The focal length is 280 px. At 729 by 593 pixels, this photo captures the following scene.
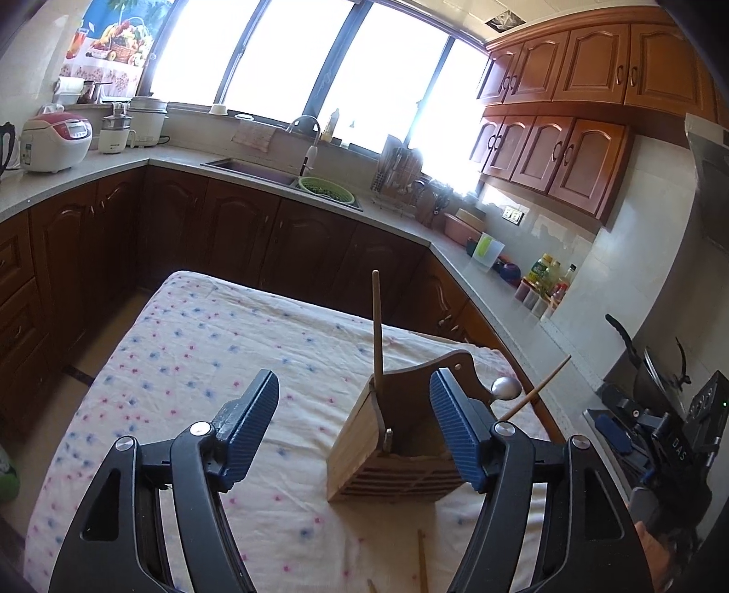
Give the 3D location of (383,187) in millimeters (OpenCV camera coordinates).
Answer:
(109, -612, 1514)

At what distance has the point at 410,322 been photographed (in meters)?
1.300

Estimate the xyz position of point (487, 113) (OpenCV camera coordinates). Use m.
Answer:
(0.827, -1.204, 1.471)

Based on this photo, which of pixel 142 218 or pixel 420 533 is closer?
pixel 420 533

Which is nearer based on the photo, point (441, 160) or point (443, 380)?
point (443, 380)

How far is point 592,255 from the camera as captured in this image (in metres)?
0.765

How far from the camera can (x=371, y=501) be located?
0.258 metres

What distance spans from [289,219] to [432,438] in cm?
113.9

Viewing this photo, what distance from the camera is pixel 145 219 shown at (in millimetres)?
1059

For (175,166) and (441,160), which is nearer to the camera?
(175,166)

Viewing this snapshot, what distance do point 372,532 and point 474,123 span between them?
2.168 meters

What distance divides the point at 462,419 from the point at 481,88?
2.060 m

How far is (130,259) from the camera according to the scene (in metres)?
1.089

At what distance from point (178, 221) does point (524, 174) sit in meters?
1.668

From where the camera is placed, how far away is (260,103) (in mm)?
1481

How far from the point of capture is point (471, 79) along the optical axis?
1518 mm

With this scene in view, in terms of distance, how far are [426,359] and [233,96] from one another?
6.505 ft

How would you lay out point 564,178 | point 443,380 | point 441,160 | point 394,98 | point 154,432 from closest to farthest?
point 443,380
point 154,432
point 564,178
point 394,98
point 441,160

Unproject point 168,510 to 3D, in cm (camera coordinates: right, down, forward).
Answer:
(-17.6, 19.6, 15.5)

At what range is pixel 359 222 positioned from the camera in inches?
48.95

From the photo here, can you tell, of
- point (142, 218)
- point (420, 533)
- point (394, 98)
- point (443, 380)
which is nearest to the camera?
point (443, 380)

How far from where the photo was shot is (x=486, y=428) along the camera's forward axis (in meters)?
0.076
